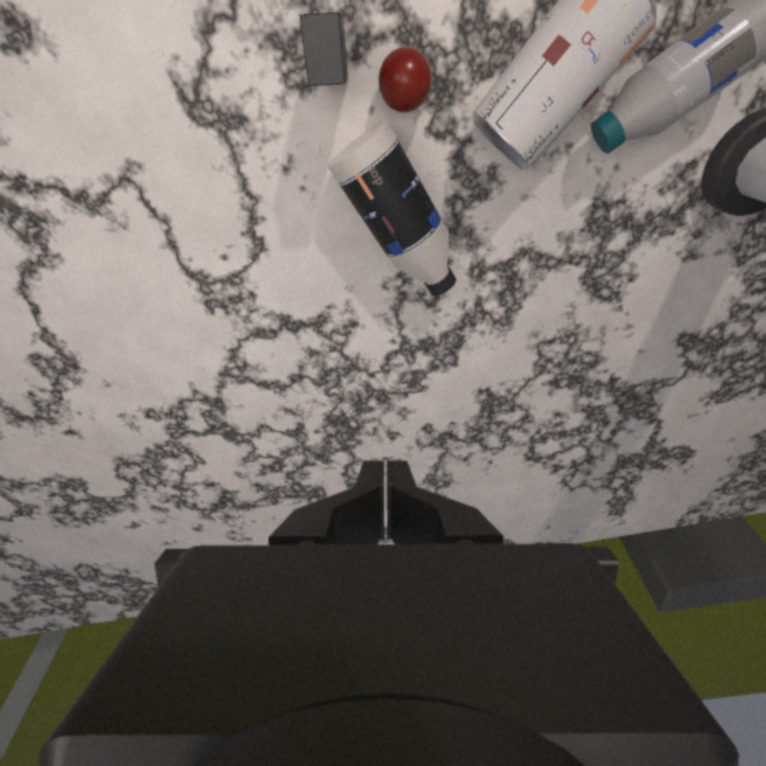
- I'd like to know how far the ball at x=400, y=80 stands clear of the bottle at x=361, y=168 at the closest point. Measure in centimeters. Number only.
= 0.9
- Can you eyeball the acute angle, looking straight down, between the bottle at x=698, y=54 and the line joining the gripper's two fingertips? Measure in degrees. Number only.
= 37
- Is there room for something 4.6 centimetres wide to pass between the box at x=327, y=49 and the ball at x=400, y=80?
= No
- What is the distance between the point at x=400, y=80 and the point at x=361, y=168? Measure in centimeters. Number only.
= 6.7
